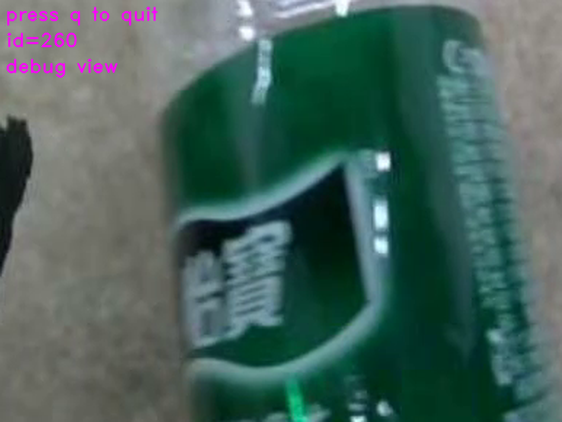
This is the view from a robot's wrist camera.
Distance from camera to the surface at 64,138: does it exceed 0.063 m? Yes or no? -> yes
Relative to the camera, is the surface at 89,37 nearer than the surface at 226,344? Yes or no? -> no
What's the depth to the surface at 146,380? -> Approximately 0.148 m.
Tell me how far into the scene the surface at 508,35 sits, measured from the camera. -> Estimated at 0.148 m.
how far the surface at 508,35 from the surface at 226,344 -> Best guess: 0.084 m.
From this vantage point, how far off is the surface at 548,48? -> 0.147 m from the camera.
